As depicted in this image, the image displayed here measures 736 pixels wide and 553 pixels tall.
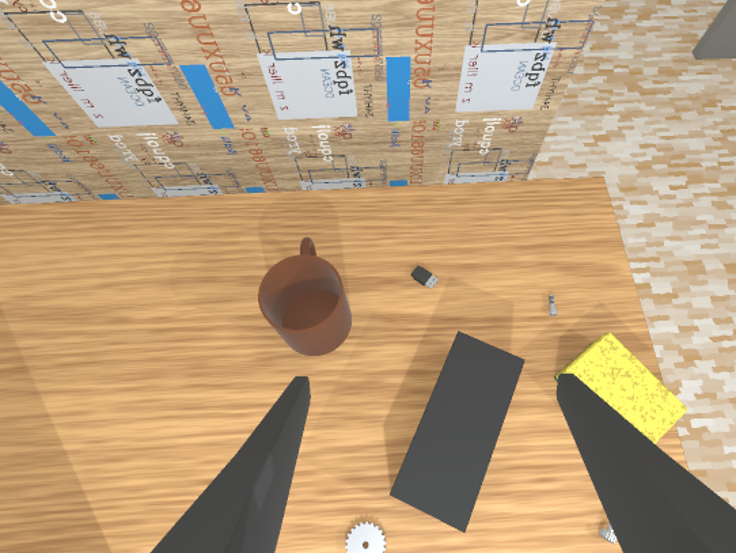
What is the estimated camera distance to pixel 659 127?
173.7cm

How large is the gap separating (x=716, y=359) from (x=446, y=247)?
1348 millimetres

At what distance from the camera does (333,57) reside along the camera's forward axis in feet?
2.11

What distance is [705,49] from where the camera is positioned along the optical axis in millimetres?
1822

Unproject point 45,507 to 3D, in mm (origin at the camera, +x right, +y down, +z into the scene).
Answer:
(-307, 222, 451)

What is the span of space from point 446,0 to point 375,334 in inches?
16.96

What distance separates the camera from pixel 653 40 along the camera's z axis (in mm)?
1934

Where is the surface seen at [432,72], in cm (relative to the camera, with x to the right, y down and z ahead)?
(10.0, -30.5, 66.6)

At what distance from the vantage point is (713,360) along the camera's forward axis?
1.35 meters

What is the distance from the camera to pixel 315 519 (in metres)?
0.43

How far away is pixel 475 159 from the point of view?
851 mm

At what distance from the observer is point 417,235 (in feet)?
1.79

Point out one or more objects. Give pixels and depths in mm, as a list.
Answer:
- sponge (626, 386): 416 mm
- gear (359, 549): 407 mm
- mug (306, 302): 514 mm
- bolt (609, 534): 390 mm
- box (458, 431): 385 mm
- plug (424, 277): 513 mm
